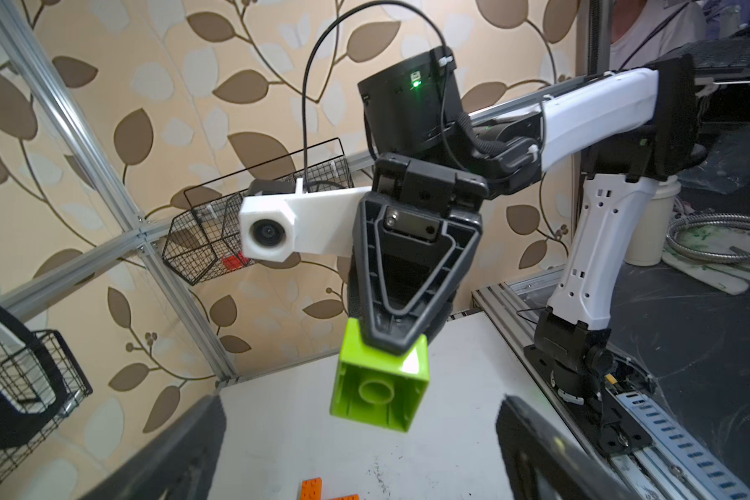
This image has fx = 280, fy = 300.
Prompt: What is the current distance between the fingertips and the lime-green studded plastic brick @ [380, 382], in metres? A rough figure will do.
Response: approx 0.01 metres

